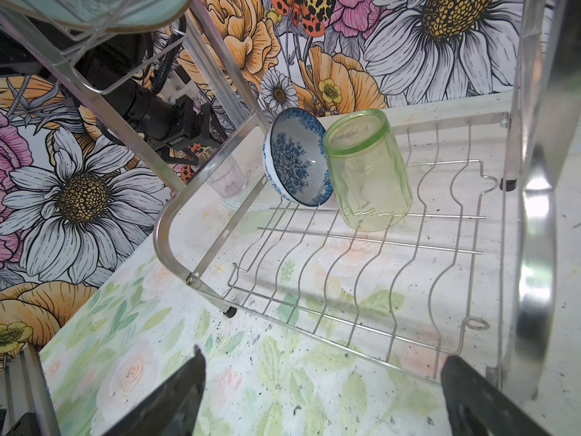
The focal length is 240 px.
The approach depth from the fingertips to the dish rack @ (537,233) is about 2.8 centimetres.
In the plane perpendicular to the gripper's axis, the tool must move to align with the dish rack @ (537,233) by 9.0 centimetres to the right and 4.1 centimetres up.
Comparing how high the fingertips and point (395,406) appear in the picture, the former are higher.
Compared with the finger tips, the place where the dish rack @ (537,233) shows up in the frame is higher.
